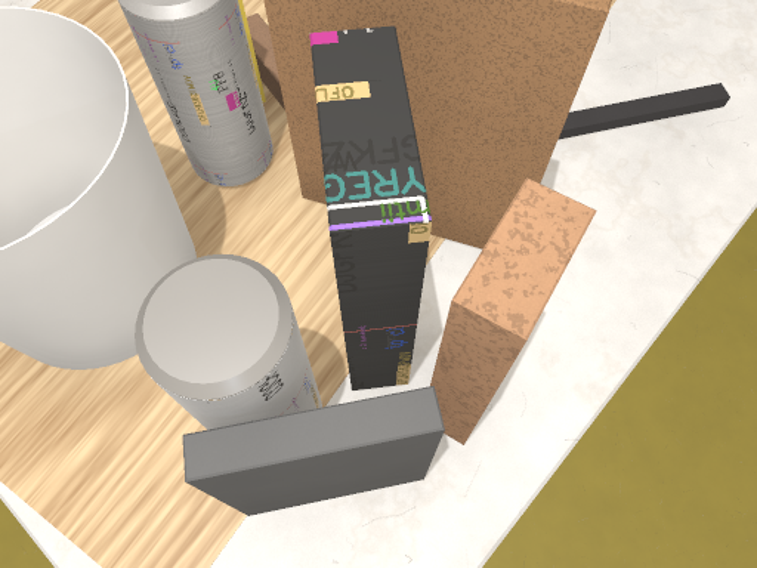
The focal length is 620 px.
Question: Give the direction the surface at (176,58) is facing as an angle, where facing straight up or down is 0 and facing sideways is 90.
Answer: 90°.

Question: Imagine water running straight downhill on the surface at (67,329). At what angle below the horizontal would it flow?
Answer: 86°.

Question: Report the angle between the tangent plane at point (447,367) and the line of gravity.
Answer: 0°.

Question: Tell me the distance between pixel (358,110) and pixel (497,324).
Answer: 8.3 centimeters.

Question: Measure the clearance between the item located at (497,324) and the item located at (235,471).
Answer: 1.4 centimeters.

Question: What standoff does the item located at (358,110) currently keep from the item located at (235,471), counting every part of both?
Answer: 3.4 centimeters.

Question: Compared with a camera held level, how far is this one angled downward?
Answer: 64°.

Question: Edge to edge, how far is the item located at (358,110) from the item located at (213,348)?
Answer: 1.7 centimeters.

